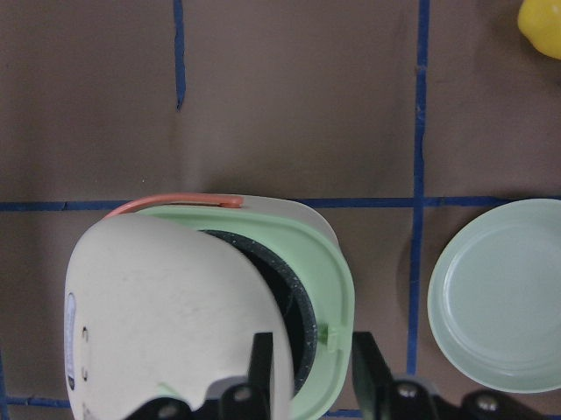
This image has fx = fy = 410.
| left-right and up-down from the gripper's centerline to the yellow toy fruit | right: 21.2 centimetres; up: 20.6 centimetres |
